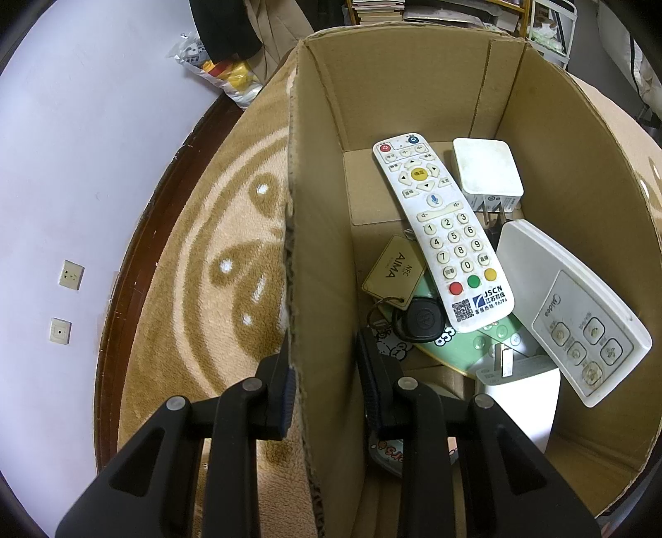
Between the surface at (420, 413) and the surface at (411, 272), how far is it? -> Looks like 97 mm.
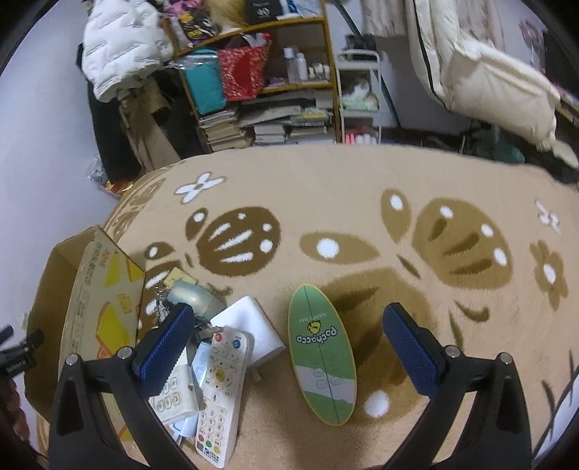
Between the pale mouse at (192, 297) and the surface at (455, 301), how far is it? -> Looks like 275 mm.
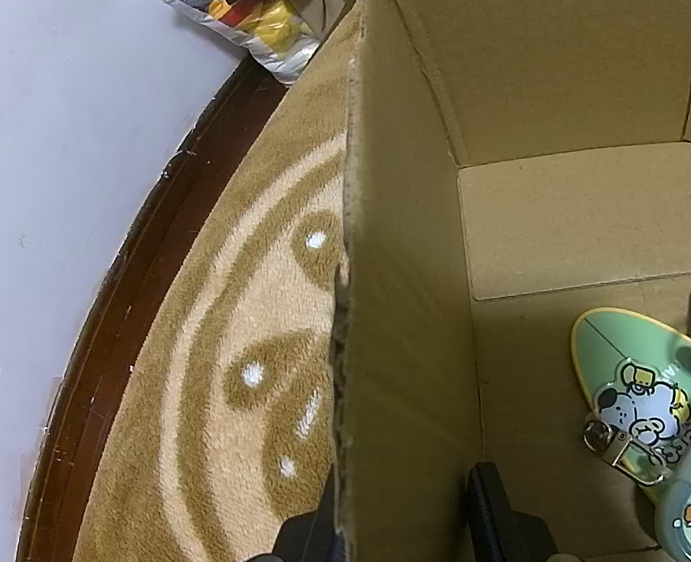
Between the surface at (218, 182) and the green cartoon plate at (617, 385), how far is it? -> Looks like 1101 mm.
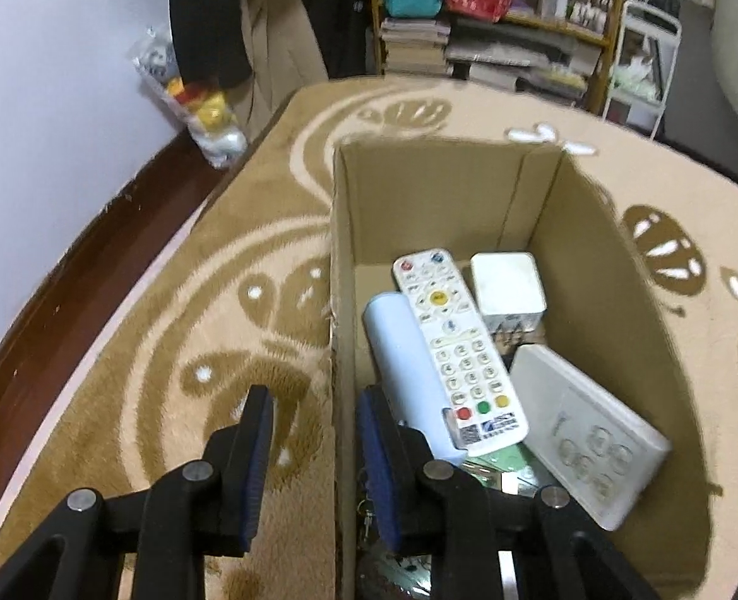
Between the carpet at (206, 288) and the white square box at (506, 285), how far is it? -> Looks like 226 mm.
